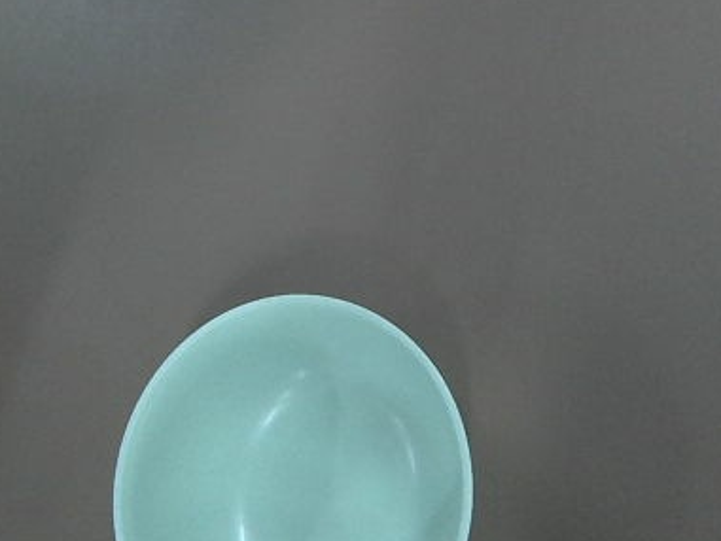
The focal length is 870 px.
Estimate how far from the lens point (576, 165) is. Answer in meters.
0.365 meters

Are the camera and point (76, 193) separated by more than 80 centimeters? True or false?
false

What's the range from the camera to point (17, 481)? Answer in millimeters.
412 millimeters

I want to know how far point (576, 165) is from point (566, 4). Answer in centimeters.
7.8 centimeters

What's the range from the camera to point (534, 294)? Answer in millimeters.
357 millimeters

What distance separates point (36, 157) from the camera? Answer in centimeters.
45.8 centimeters

